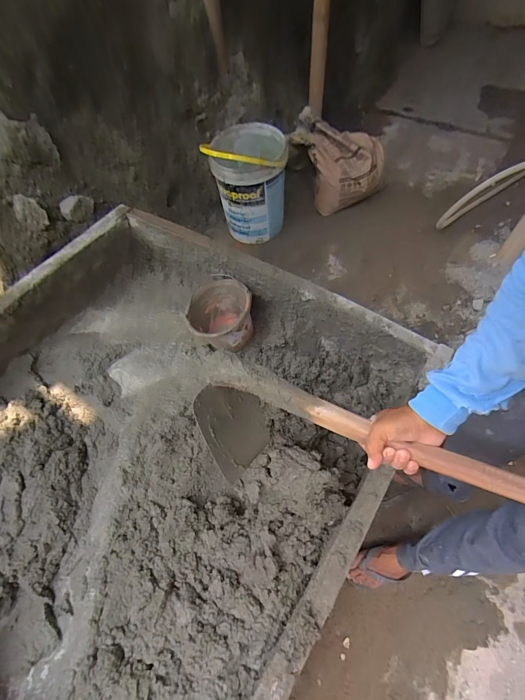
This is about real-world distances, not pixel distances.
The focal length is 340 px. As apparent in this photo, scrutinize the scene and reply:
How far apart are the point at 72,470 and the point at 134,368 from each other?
0.401 meters

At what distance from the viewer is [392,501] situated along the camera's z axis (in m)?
1.006

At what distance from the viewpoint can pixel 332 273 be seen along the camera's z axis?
1479mm

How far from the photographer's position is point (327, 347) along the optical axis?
115.3cm

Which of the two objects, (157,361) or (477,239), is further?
(477,239)

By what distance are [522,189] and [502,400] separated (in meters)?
1.621

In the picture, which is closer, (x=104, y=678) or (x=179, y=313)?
(x=104, y=678)

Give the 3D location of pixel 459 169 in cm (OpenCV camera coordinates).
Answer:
(92.8, -84.5, 170.2)

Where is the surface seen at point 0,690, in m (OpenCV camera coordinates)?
(-0.586, 0.762, 0.683)

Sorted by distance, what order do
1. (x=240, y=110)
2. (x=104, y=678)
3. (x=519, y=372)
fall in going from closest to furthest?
(x=519, y=372)
(x=104, y=678)
(x=240, y=110)

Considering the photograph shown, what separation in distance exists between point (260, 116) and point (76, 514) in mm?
1789

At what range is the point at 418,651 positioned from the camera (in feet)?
2.690

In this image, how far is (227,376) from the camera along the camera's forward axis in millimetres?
591

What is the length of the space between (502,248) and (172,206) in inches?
55.38

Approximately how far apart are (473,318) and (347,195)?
77.6 cm

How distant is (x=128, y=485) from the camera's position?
0.923 metres

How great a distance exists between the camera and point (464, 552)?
68.0cm

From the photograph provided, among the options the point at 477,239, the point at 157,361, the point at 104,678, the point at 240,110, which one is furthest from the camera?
the point at 240,110

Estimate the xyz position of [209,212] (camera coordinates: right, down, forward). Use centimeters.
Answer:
(-26.5, -66.9, 171.5)

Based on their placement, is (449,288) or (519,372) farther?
(449,288)

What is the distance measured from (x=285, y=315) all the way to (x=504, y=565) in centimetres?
83.9

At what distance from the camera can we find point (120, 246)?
4.522 ft

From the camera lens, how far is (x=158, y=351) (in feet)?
4.093
